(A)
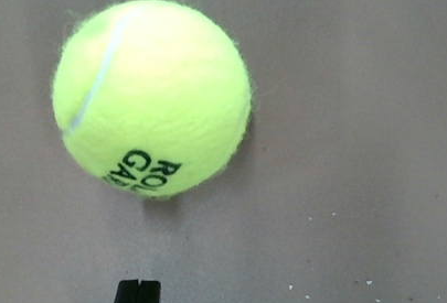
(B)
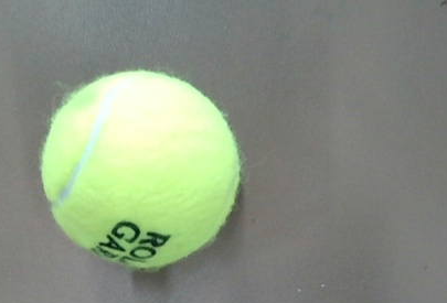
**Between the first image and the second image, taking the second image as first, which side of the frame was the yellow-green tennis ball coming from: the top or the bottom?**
the bottom

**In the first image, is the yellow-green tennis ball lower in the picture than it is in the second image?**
no

